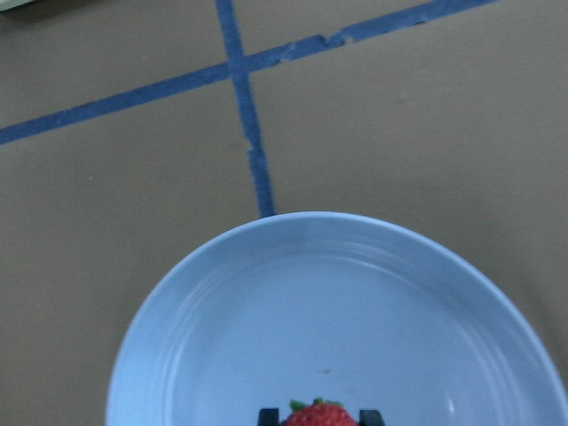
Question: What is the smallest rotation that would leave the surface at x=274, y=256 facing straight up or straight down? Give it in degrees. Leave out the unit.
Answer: 29

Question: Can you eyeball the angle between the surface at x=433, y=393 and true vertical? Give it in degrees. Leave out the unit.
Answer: 89

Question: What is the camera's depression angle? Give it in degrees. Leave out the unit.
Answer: 78

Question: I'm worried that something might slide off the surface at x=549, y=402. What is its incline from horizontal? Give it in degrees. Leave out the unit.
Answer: 39

